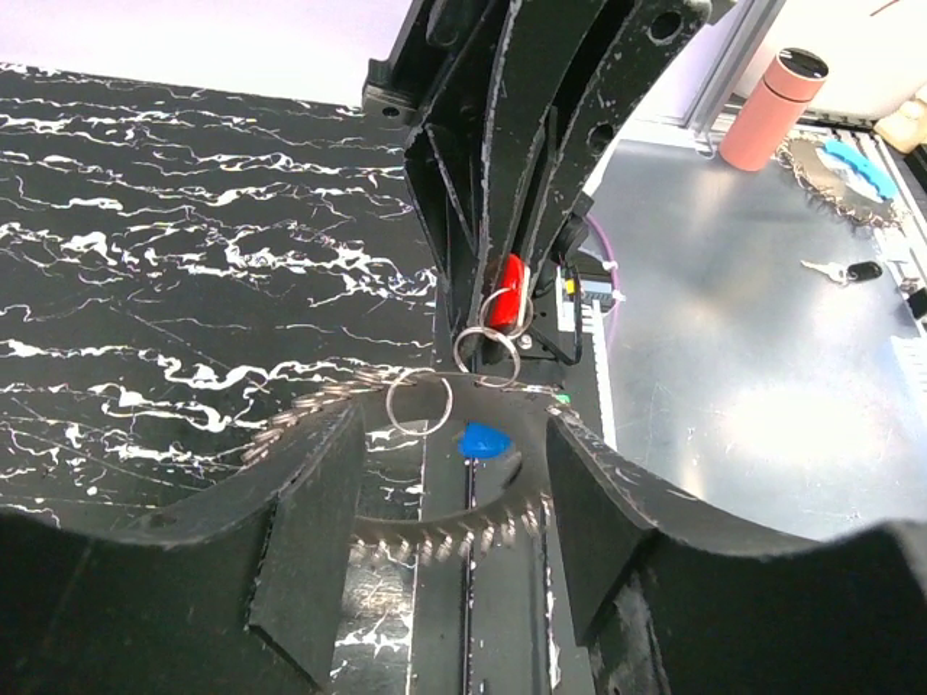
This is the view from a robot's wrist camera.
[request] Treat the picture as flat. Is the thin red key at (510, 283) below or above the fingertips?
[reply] above
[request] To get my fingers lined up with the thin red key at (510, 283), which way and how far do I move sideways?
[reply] 1.5 centimeters right
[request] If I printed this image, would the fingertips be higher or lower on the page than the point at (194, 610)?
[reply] higher
